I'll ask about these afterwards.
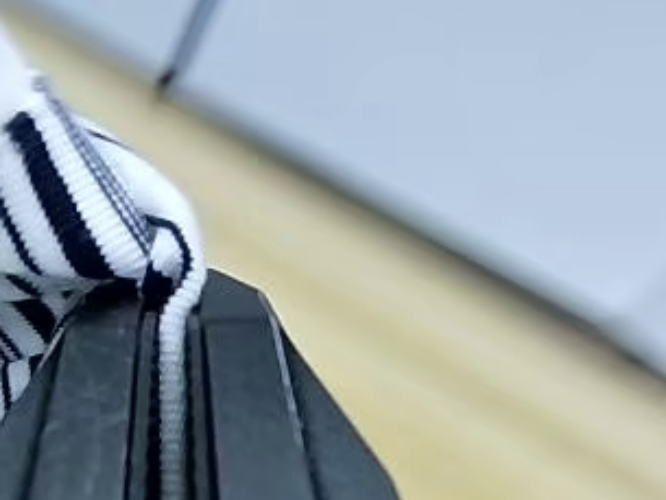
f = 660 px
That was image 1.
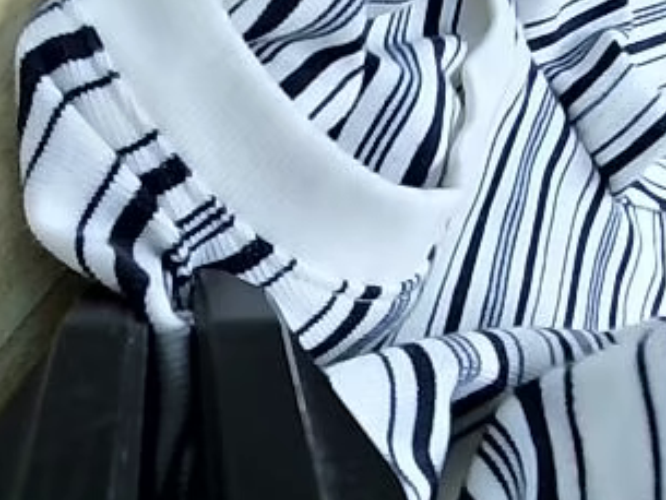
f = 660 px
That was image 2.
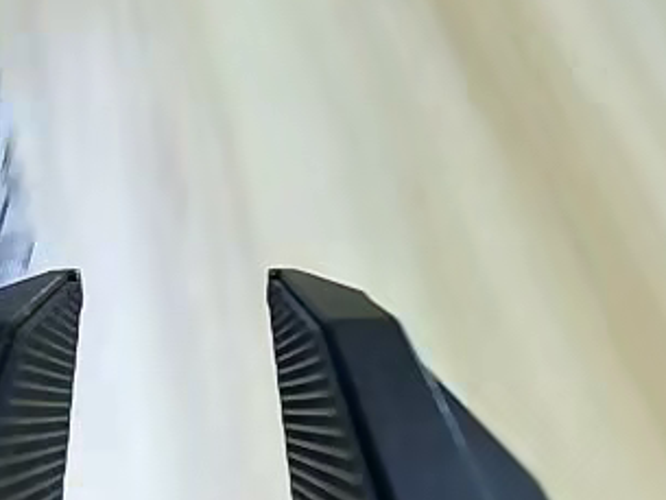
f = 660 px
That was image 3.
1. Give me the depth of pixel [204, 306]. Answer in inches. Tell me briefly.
It's roughly 7.0 inches from the lens.
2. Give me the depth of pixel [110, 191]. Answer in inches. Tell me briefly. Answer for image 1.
Roughly 2.9 inches from the viewpoint.
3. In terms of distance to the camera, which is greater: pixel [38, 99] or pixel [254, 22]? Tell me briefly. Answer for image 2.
Pixel [254, 22] is farther.
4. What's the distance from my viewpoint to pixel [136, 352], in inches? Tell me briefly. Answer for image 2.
I'd say 3.0 inches.
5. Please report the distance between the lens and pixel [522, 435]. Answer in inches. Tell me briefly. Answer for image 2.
Roughly 4.6 inches from the viewpoint.
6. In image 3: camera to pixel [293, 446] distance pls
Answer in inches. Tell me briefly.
Looks like 3.4 inches.
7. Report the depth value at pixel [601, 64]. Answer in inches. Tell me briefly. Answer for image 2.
It's 7.9 inches away.
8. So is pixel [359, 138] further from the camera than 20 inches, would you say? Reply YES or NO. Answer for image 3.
NO
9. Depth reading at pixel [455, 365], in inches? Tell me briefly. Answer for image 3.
The depth is 8.3 inches.
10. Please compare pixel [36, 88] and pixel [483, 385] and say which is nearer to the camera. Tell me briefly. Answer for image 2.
It's pixel [36, 88].
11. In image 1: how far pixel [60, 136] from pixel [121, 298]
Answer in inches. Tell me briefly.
Somewhere around 0.8 inches.
